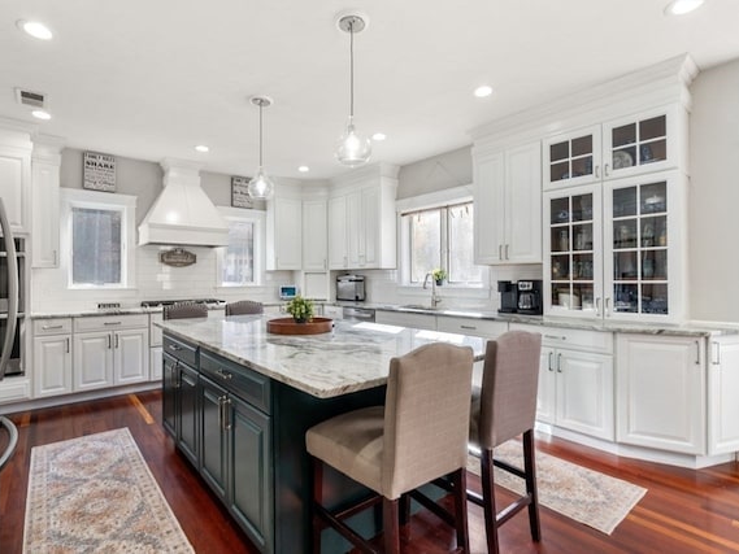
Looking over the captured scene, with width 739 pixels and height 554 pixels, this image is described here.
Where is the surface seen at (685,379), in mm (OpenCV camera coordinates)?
(2020, 658, 2767)

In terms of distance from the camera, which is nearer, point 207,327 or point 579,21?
point 579,21

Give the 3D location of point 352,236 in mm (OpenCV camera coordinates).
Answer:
(-234, -543, 5632)

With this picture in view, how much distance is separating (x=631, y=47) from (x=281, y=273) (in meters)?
4.85

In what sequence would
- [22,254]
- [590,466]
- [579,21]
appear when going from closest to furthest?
[579,21] < [590,466] < [22,254]

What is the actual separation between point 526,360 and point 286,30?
223 cm

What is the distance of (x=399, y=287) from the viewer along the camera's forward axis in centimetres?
540

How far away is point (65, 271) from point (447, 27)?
14.8 ft

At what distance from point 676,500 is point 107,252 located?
5599 millimetres

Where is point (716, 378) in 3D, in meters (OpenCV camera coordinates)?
(2.19, 0.64, 2.73)

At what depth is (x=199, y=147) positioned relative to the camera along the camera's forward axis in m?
4.48

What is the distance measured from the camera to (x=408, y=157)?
16.5ft

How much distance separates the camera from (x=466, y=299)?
15.1ft

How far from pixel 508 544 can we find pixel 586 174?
268cm

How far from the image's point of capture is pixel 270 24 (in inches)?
92.5

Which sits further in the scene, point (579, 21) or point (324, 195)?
point (324, 195)

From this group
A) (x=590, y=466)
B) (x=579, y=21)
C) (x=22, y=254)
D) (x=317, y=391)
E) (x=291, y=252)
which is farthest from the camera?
(x=291, y=252)

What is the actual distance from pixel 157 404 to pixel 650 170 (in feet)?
15.4

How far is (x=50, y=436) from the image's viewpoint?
3248 mm

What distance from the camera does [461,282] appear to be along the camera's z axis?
15.6 ft

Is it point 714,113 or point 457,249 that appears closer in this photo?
point 714,113

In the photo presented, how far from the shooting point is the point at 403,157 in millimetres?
5012

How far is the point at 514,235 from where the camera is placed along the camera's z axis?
3.82 m
